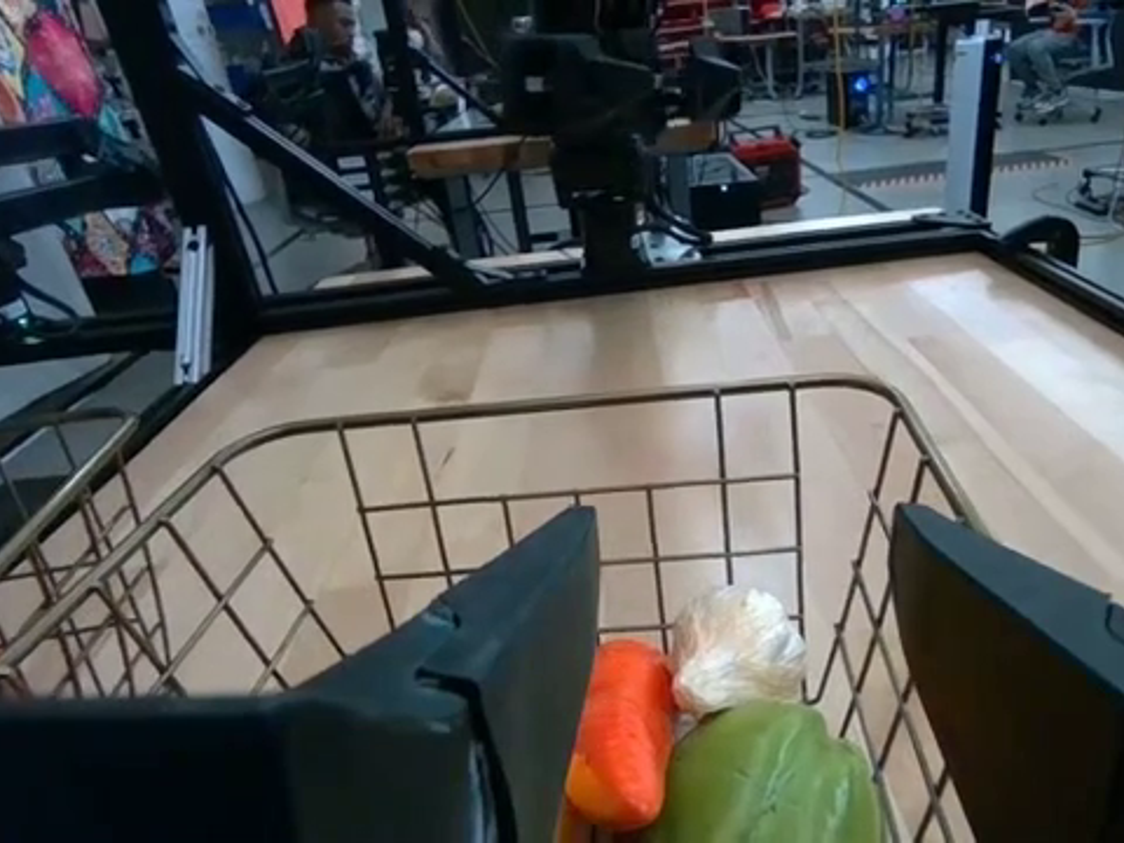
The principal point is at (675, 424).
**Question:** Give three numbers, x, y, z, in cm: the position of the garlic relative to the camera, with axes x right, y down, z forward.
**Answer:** (1.6, 5.6, 19.7)

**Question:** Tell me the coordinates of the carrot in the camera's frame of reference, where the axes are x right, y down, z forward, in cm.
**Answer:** (-1.1, 6.9, 17.6)

